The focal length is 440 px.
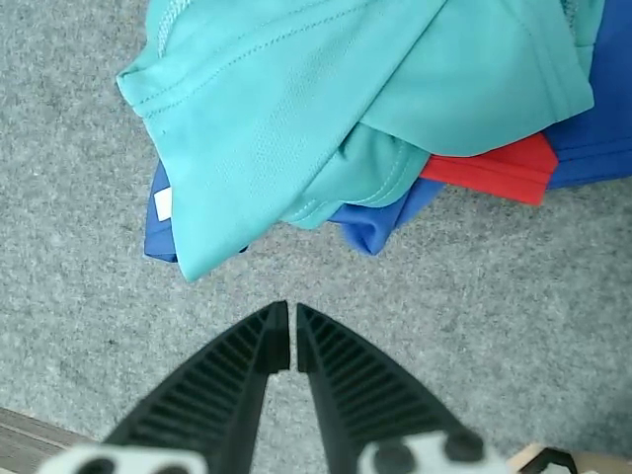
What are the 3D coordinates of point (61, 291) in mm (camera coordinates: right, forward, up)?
(-174, 309, -37)

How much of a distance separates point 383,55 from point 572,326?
174 mm

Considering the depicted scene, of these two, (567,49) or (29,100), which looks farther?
(29,100)

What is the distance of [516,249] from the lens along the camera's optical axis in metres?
0.240

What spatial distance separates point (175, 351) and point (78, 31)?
0.213m

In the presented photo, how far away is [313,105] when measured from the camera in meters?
0.172

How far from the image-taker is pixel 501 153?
216mm

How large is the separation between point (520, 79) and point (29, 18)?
299 mm

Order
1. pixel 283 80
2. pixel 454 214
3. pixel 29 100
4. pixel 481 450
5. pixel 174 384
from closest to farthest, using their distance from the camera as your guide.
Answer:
pixel 481 450 → pixel 174 384 → pixel 283 80 → pixel 454 214 → pixel 29 100

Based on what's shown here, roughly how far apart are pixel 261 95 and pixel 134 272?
0.175 meters

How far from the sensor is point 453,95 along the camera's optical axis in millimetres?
184

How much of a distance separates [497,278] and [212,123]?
170 mm

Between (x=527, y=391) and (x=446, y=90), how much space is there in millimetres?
171

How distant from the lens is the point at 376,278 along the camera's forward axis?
0.850ft

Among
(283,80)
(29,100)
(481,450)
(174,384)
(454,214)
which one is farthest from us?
(29,100)

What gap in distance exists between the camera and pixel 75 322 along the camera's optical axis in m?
0.309

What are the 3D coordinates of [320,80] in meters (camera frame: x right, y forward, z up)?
(0.002, 0.171, 0.060)

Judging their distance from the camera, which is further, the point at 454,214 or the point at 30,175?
the point at 30,175

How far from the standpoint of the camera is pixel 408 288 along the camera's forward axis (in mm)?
256

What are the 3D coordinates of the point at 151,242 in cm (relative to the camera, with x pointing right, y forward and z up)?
(-9.0, 24.6, -0.2)

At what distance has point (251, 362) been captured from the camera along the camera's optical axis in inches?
4.05

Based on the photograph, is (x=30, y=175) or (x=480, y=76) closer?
(x=480, y=76)

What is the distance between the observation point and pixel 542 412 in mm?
246
